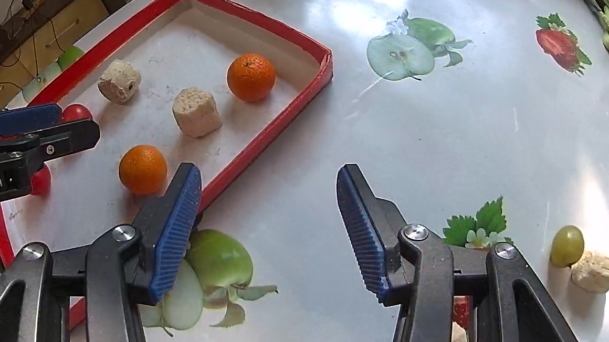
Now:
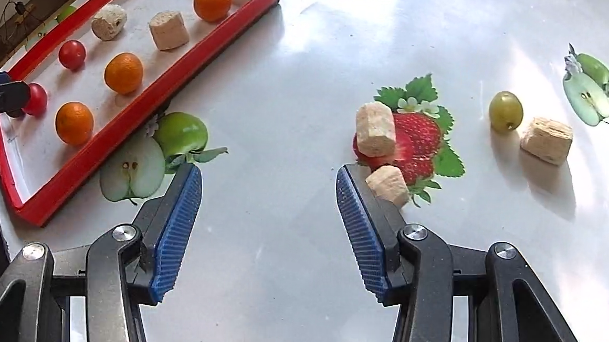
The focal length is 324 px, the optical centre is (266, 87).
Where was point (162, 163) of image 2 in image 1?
[199, 295]
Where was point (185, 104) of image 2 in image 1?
[222, 219]
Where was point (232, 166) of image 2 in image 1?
[282, 308]
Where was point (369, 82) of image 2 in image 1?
[439, 209]
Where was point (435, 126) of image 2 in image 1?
hidden
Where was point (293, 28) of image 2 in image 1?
[352, 121]
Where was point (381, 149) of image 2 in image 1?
hidden
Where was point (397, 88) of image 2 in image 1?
[468, 217]
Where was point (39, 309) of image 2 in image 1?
on the gripper
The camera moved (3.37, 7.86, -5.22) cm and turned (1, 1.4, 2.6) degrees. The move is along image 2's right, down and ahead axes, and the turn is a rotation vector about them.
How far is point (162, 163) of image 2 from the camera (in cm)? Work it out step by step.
In image 1: (199, 295)
Lens distortion: too large to triangulate
Estimated depth ~ 21.6 cm
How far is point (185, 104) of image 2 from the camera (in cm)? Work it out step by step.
In image 1: (222, 219)
Lens distortion: too large to triangulate
Estimated depth ~ 24.8 cm
